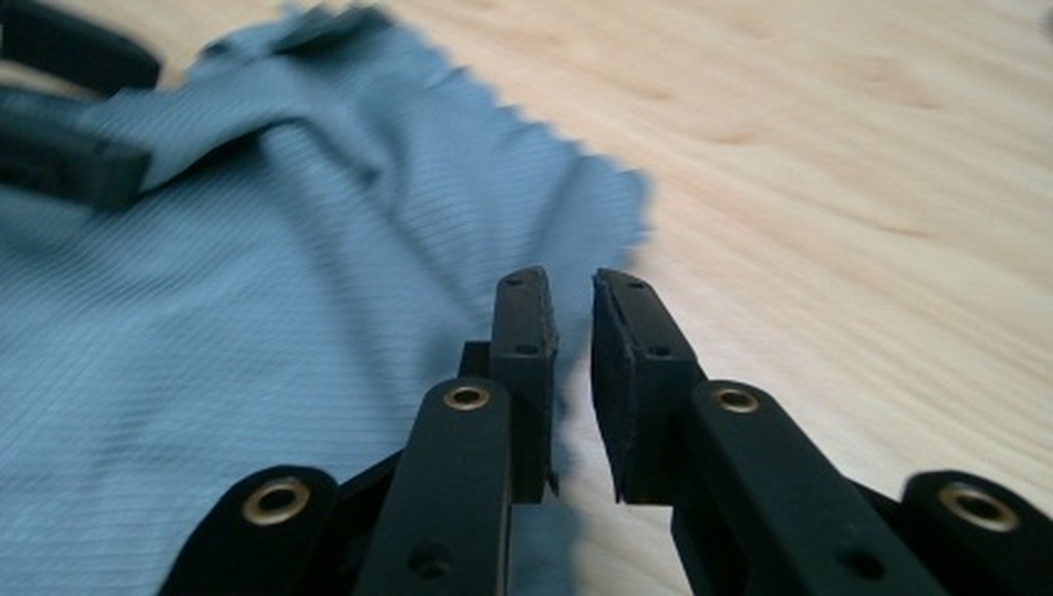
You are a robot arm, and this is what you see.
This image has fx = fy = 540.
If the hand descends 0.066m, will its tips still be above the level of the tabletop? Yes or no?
No.
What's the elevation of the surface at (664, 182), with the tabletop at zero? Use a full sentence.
Measured up from the tabletop, the surface at (664, 182) is at 0.000m.
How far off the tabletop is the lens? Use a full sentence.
The lens's height over the tabletop is 0.137m.
